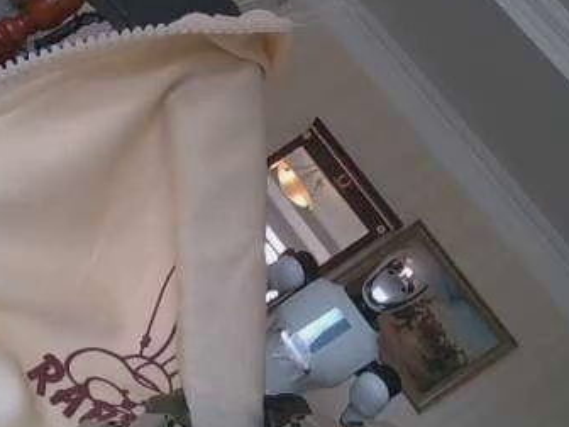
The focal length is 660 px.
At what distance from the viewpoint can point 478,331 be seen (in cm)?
350.6

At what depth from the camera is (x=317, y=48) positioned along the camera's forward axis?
3.93 m

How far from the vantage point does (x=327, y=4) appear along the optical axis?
3993 millimetres

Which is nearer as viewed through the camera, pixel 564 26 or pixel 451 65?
pixel 564 26

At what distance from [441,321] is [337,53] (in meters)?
1.60

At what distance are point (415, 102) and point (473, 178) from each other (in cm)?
52.5

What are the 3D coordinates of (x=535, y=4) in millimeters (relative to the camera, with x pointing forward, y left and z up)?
(2861, -989, 830)

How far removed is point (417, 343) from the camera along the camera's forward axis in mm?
3485

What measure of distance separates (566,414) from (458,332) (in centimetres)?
63.5

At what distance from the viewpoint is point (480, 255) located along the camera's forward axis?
362.3cm

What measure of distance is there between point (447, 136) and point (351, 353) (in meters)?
2.18

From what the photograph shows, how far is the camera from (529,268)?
11.835 ft

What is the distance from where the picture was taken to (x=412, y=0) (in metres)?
3.45

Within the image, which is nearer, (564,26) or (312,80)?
(564,26)

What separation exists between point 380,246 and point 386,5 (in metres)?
1.28

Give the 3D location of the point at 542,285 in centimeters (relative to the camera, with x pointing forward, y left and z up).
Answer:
(358.4, -130.7, -37.6)

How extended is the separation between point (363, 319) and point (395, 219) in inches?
69.09

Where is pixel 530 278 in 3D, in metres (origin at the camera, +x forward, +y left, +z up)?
(3.591, -1.250, -0.342)

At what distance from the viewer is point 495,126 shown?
3.51 m

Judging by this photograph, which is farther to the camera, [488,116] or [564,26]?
[488,116]

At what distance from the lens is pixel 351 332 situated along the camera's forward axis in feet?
6.21
